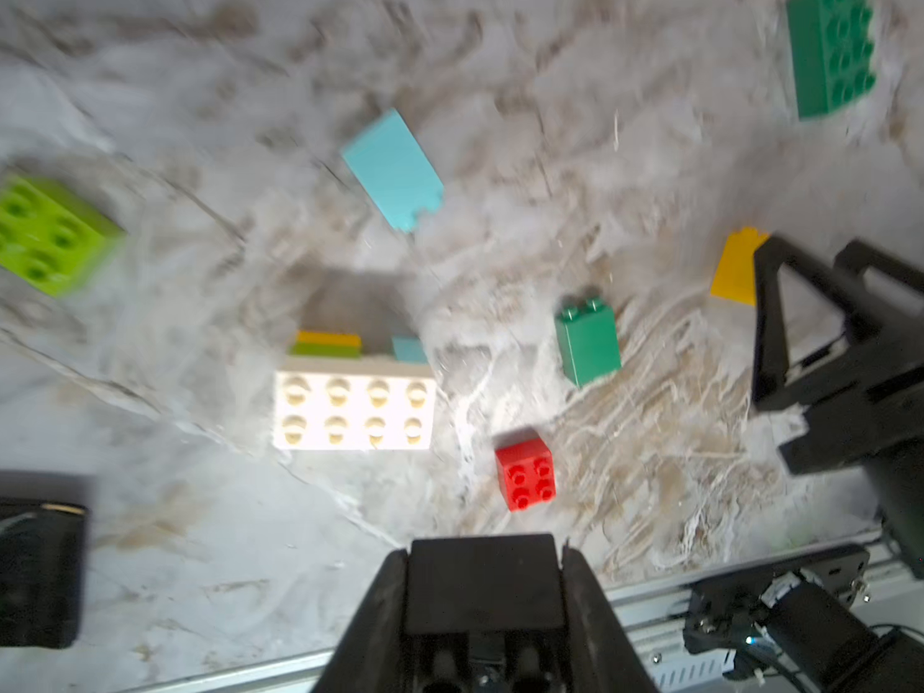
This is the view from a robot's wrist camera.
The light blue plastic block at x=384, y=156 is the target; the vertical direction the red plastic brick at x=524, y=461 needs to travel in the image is up.
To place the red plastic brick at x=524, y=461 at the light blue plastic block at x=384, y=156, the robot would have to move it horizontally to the left in the image.
